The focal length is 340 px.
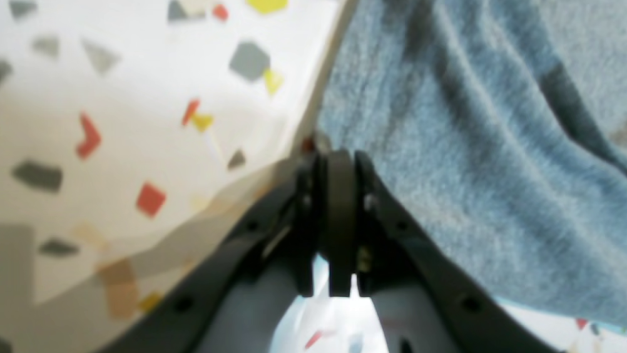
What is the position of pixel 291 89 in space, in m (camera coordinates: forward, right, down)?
(0.122, -0.008, -0.030)

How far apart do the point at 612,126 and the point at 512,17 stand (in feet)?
0.32

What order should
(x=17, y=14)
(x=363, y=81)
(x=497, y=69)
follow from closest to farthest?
1. (x=17, y=14)
2. (x=363, y=81)
3. (x=497, y=69)

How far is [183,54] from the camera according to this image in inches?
4.32

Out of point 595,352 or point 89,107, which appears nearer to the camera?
point 89,107

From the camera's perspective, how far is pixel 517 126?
157mm

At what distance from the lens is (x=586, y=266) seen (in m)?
0.16

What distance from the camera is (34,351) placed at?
9.2cm

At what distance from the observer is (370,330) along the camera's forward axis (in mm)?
130

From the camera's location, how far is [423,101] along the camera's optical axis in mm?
136

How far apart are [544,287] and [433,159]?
0.299 feet

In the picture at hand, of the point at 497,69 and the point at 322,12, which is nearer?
the point at 322,12

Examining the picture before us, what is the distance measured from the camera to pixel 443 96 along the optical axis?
0.14m

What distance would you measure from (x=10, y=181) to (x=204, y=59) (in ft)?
0.20

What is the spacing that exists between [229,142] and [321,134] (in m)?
0.03

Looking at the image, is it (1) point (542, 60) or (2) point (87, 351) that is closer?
(2) point (87, 351)

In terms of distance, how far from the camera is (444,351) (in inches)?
2.30

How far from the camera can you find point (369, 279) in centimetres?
9.9

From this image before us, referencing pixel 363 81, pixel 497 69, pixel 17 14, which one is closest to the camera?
pixel 17 14

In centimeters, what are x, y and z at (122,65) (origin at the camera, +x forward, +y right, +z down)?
(10.4, -5.5, -3.2)

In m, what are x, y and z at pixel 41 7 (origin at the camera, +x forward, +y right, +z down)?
(0.097, -0.073, -0.046)

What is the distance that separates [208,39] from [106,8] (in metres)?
0.03

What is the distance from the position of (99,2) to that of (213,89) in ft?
0.12
